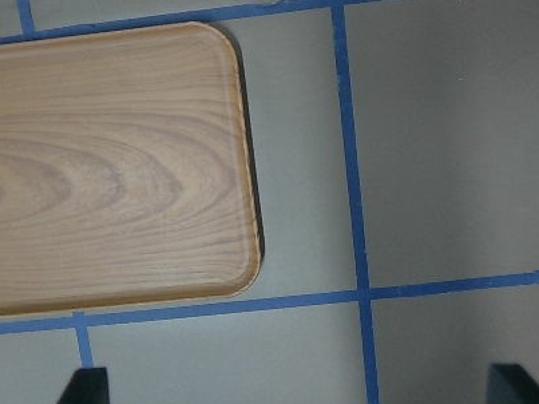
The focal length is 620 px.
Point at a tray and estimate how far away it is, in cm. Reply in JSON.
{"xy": [70, 171], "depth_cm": 50.6}
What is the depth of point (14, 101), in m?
0.50
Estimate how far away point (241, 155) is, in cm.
49.7
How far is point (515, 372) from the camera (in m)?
0.14
